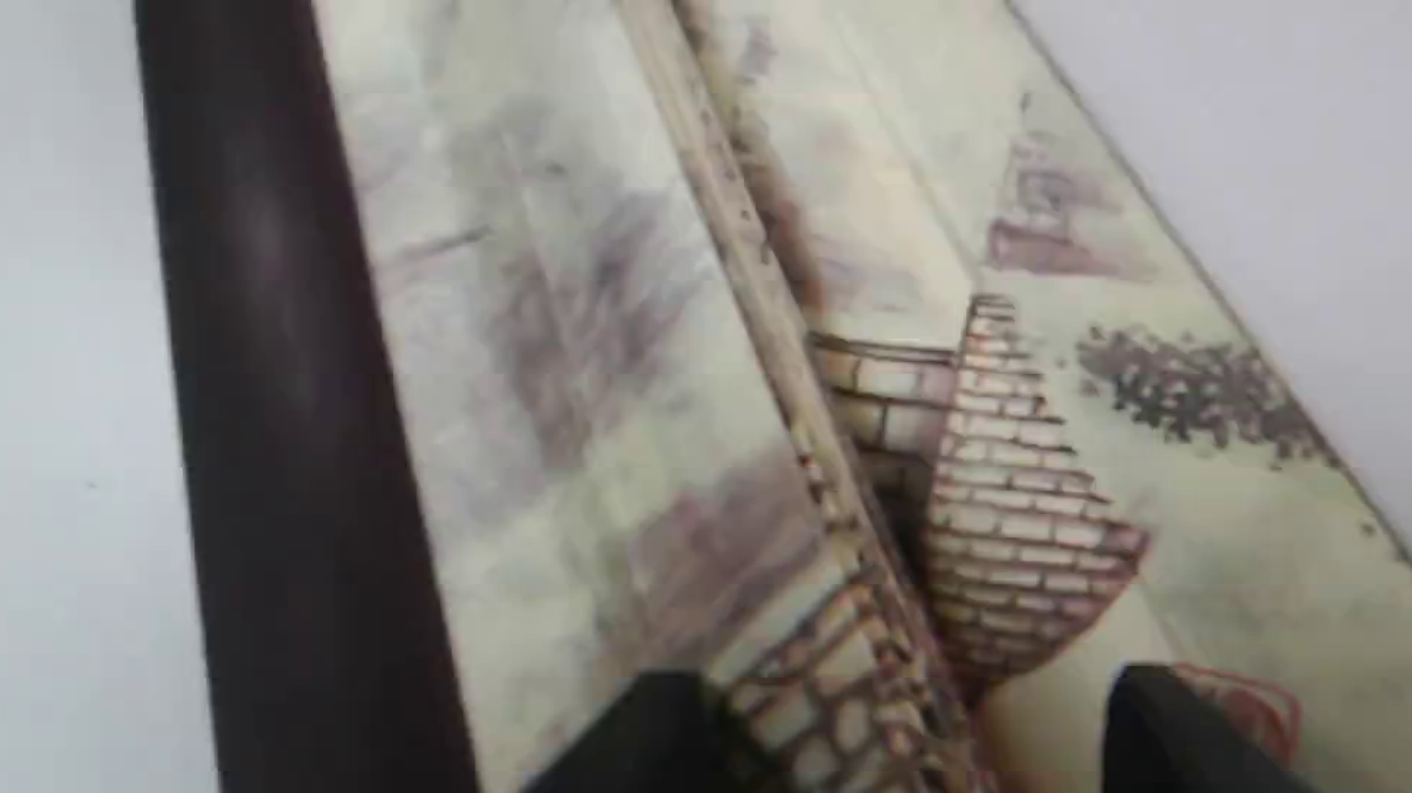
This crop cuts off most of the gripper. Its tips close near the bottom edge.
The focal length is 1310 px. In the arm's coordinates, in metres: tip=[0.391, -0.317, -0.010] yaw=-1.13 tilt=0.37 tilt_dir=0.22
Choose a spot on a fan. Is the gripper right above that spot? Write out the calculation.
Fan: pixel (1012, 498)
Where the gripper would land: (900, 768)
Offset right in the image ≈ 0.013 m
Offset up in the image ≈ 0.025 m
Image right, in the arm's axes = (cos(yaw), sin(yaw)) = (cos(-1.13), sin(-1.13)) = (0.427, -0.904)
Image up, in the arm's axes = (-sin(yaw), cos(yaw)) = (0.904, 0.427)
Move = offset right × image right + offset up × image up = 0.013 × (0.427, -0.904) + 0.025 × (0.904, 0.427) = (0.028, -0.001) m
New position = tip + move = (0.391, -0.317) + (0.028, -0.001) = (0.419, -0.318) m
Length of the move = √(0.028² + (-0.001)²) = 0.028 m
Lined up (within 0.02 m)? 0.028 ≥ 0.02, so no
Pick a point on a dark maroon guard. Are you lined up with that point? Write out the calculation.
Dark maroon guard: pixel (282, 481)
Where the gripper would land: (900, 768)
Offset right in the image ≈ -0.058 m
Offset up in the image ≈ 0.027 m
Image right, in the arm's axes = (cos(yaw), sin(yaw)) = (cos(-1.13), sin(-1.13)) = (0.427, -0.904)
Image up, in the arm's axes = (-sin(yaw), cos(yaw)) = (0.904, 0.427)
Move = offset right × image right + offset up × image up = -0.058 × (0.427, -0.904) + 0.027 × (0.904, 0.427) = (0.000, 0.064) m
New position = tip + move = (0.391, -0.317) + (0.000, 0.064) = (0.391, -0.253) m
Length of the move = √(0.000² + 0.064²) = 0.064 m
Lined up (within 0.02 m)? 0.064 ≥ 0.02, so no
